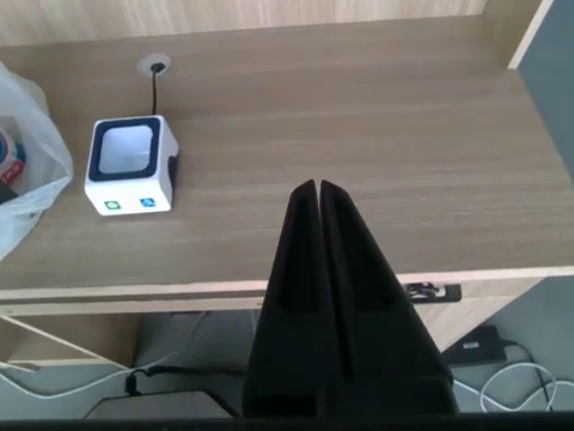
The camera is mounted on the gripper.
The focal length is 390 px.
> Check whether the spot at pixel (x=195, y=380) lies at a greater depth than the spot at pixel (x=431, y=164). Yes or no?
yes
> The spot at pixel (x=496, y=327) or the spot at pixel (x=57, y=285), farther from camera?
the spot at pixel (x=496, y=327)
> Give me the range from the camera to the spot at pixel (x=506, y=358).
around 43.2 inches
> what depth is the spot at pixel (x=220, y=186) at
around 20.4 inches
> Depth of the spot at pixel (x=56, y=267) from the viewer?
around 18.5 inches
